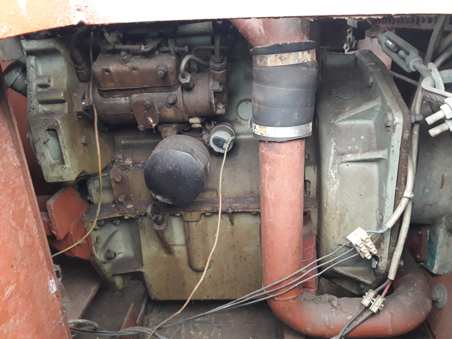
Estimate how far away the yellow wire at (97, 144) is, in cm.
60.3
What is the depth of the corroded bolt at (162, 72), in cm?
54.0
